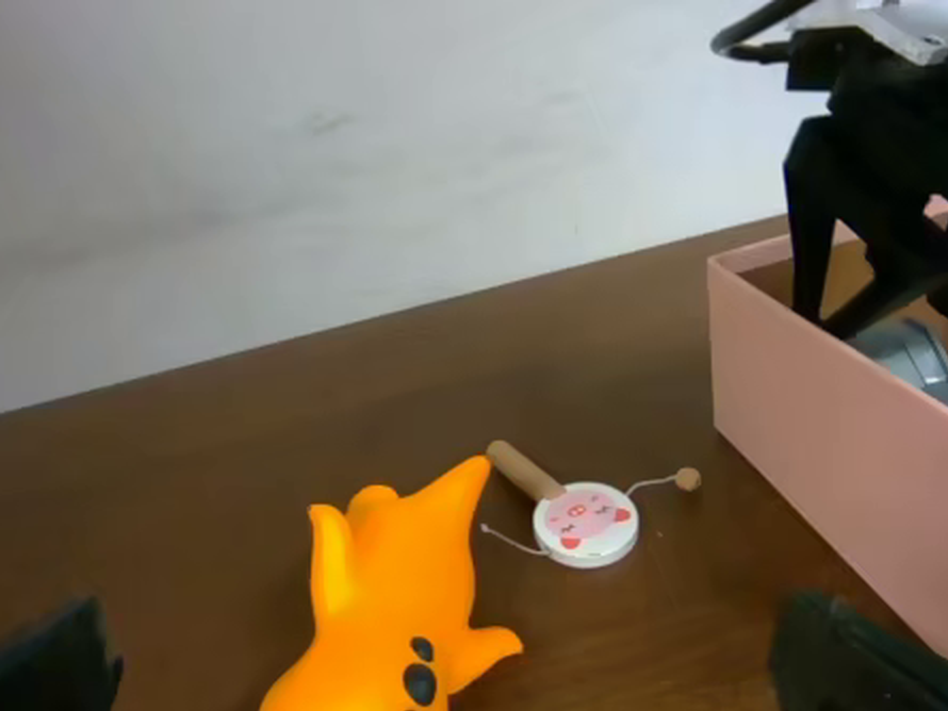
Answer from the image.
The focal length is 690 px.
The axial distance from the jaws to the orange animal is 3.0 in.
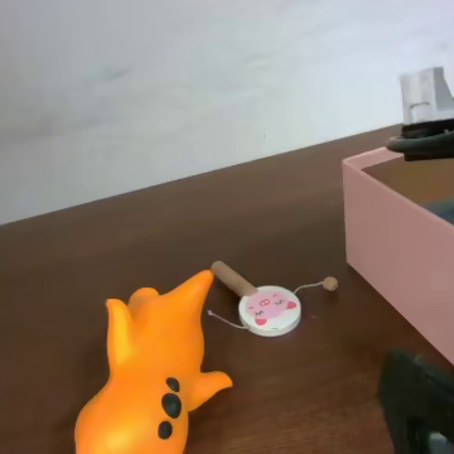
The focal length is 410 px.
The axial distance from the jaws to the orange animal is 3.0 in.
